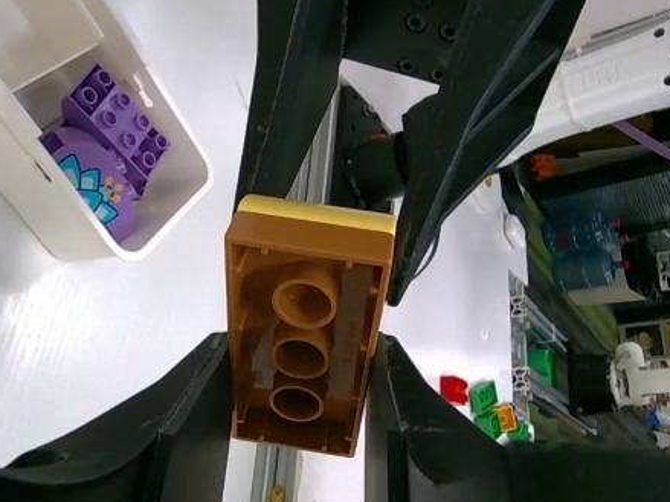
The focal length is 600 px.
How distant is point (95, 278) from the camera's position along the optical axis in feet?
1.171

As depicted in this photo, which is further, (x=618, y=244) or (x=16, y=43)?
(x=618, y=244)

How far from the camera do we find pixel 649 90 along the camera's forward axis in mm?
453

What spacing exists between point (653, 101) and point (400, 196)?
23.1cm

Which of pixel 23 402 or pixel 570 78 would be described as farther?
pixel 570 78

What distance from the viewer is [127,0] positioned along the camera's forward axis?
42.4cm

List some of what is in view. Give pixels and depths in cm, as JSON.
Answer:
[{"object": "purple bricks", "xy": [106, 142], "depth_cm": 33.5}, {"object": "orange brick", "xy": [304, 325], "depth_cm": 12.2}, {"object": "yellow brick", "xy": [315, 208], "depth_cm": 12.1}]

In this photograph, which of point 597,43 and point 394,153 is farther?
point 597,43

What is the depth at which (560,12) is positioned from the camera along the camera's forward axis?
14.8cm

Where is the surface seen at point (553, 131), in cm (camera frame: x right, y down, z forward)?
(17.7, -9.6, 49.8)

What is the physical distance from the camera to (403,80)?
0.780 meters

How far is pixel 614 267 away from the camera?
404.8 cm

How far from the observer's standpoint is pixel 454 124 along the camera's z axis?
129 millimetres

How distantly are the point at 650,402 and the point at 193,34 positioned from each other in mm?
995

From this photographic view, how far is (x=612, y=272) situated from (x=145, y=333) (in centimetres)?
416.8

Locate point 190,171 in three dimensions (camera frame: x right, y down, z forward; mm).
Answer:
(-90, -49, 373)

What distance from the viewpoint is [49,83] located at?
346 millimetres

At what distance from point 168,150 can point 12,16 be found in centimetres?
11.3
